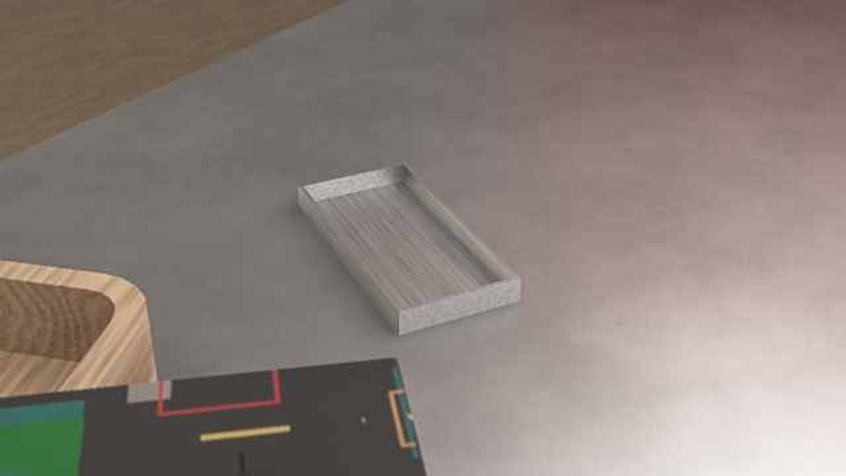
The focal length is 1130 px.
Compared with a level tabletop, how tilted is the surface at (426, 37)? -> 0 degrees
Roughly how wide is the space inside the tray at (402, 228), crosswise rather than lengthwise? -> 4.4 centimeters
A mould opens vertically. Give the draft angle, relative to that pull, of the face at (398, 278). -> 90 degrees
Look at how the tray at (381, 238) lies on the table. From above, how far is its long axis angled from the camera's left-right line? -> 64 degrees
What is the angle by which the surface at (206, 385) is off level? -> 0 degrees
